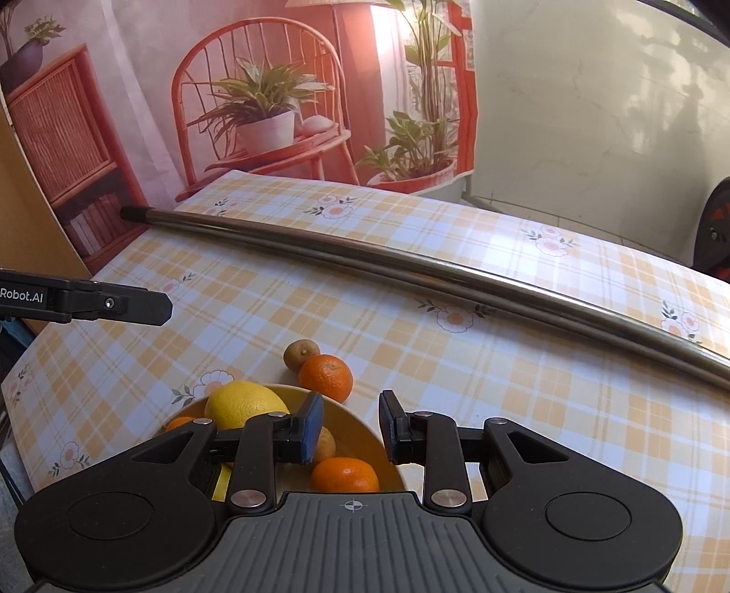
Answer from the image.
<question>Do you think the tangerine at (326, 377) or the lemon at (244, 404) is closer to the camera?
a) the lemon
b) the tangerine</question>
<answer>a</answer>
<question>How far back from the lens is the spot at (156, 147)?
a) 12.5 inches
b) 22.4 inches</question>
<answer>b</answer>
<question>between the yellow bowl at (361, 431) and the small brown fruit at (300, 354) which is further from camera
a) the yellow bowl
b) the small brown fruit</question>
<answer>b</answer>
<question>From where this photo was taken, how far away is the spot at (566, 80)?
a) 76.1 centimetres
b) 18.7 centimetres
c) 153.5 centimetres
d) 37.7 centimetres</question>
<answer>a</answer>
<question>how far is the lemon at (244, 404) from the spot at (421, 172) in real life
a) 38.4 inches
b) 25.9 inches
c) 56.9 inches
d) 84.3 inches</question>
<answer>a</answer>
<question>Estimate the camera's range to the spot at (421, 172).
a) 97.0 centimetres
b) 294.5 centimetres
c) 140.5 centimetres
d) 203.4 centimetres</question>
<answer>a</answer>
